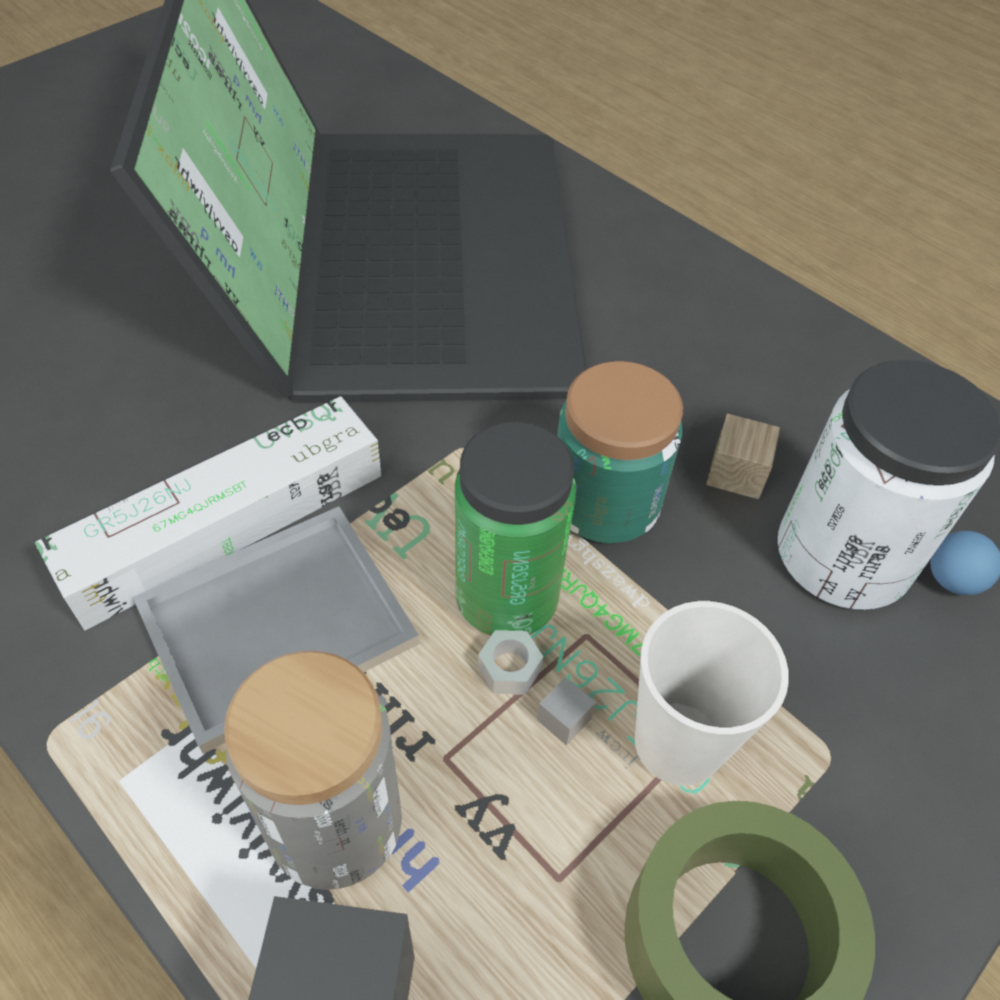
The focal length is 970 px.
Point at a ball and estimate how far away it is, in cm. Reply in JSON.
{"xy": [966, 563], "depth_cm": 58.0}
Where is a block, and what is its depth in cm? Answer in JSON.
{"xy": [743, 456], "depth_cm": 62.4}
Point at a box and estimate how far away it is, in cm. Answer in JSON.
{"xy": [210, 510], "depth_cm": 58.0}
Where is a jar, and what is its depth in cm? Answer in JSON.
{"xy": [620, 448], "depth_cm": 54.5}
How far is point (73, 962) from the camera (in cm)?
123.6
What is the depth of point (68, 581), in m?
0.55
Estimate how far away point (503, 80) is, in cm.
251.9
